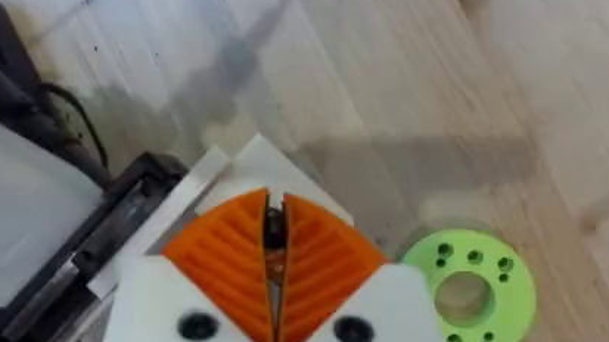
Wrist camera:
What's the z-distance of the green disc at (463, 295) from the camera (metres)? 0.375 metres
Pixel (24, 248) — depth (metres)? 0.179 metres
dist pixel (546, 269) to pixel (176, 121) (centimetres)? 27.2 centimetres
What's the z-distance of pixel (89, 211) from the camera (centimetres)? 19.2 centimetres
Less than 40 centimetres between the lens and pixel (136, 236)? yes
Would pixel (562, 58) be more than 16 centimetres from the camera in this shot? yes
